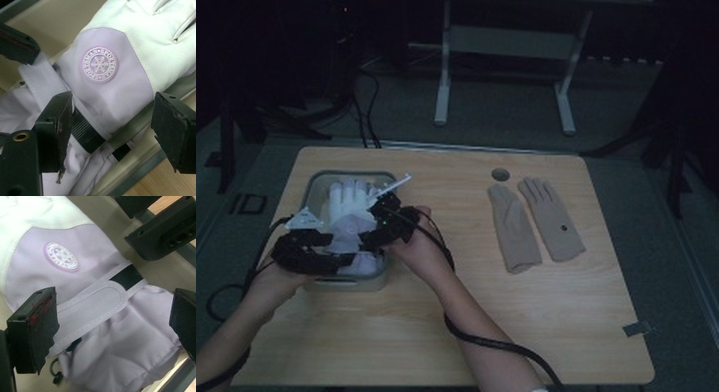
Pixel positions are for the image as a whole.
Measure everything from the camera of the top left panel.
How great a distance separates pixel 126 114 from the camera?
0.132 m

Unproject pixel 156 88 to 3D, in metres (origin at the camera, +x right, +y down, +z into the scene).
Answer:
(0.043, -0.007, 0.132)

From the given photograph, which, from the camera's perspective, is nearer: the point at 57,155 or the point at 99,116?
the point at 57,155

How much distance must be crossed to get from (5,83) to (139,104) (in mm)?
162

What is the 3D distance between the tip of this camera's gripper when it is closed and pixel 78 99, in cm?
3.5

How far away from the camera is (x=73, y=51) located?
149mm

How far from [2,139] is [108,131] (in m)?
0.069

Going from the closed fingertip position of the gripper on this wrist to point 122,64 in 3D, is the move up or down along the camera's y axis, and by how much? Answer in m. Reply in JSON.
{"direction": "up", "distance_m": 0.035}

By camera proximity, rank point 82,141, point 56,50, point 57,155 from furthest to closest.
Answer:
point 56,50
point 82,141
point 57,155

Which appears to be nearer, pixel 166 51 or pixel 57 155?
pixel 57 155

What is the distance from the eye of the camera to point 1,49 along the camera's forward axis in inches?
5.11

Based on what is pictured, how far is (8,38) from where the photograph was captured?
0.399 feet

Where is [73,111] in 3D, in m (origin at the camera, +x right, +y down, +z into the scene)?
(-0.019, 0.010, 0.135)

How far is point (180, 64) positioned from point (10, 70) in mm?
182

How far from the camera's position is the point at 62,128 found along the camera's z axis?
3.12 inches

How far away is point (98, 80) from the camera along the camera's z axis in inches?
5.66

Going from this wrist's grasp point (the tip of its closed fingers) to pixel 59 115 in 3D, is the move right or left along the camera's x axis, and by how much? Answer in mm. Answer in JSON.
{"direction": "left", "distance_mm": 23}

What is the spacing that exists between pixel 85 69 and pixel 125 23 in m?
0.051

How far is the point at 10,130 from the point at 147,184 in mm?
135

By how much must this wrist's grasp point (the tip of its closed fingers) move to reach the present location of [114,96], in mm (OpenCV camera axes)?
(6, -10, 31)

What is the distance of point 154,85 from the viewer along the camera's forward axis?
5.25 inches

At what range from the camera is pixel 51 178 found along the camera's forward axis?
120 mm

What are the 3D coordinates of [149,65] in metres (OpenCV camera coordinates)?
(0.040, -0.025, 0.138)

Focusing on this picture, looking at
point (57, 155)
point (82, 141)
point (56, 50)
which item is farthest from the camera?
point (56, 50)

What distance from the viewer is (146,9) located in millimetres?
147
